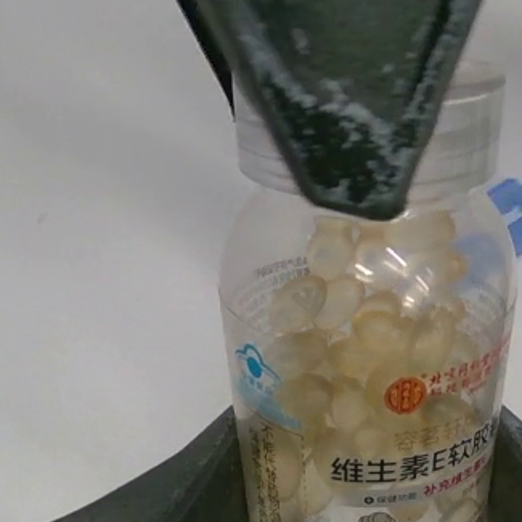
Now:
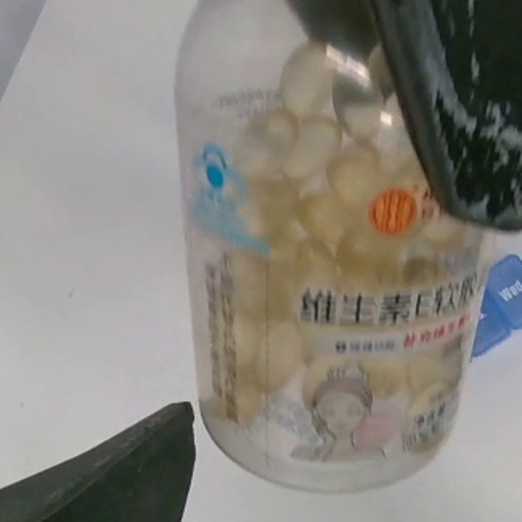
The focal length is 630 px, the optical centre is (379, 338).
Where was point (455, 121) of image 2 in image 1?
moved
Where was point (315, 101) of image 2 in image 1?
moved
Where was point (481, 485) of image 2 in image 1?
hidden
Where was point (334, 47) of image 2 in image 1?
moved
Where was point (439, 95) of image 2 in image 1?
moved
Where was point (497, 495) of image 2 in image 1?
hidden
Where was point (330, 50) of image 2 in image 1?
moved
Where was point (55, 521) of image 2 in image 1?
on the gripper
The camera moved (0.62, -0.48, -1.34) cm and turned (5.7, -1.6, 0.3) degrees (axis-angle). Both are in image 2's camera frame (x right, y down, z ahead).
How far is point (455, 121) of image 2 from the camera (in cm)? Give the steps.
Same point in image 1: it moved, so can't triangulate
Depth ≈ 7.3 cm
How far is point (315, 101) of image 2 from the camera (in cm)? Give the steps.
Same point in image 1: it moved, so can't triangulate
Depth ≈ 8.2 cm
